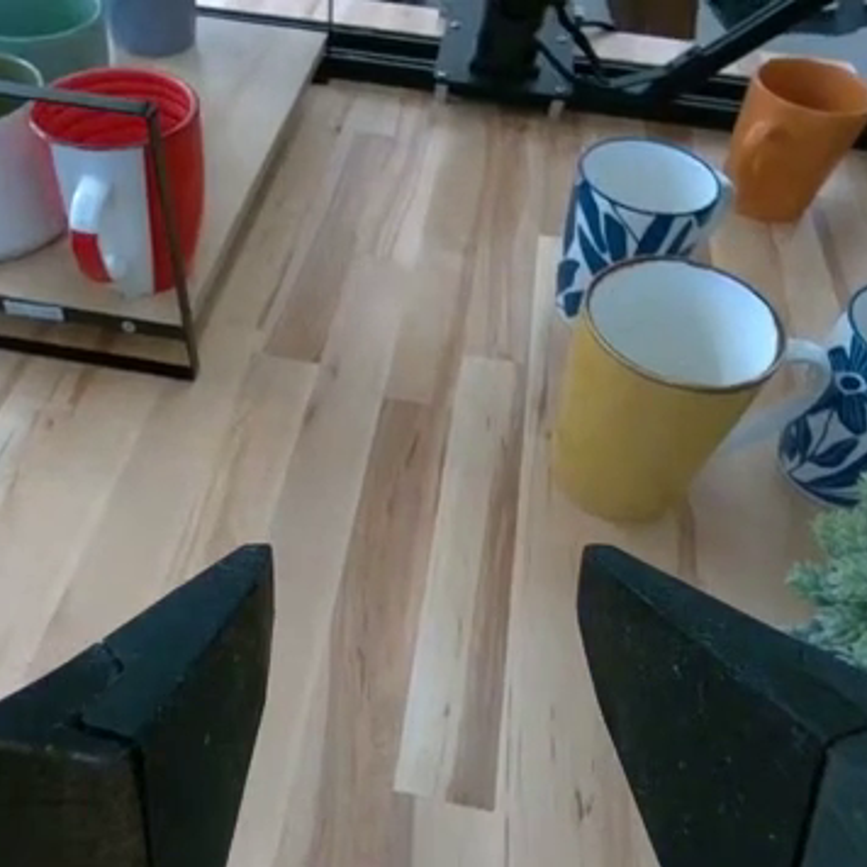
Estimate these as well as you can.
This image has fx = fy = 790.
If a caption for this image read 'the yellow mug at column 683, row 344 is on the left, the teal mug at column 49, row 45 is on the right', would the caption contain an error?
A: no
B: yes
Answer:
B
After turning this image a quarter turn counterclockwise, is the red mug at column 103, row 159 above or below the yellow mug at column 683, row 344?
A: above
B: below
Answer:
B
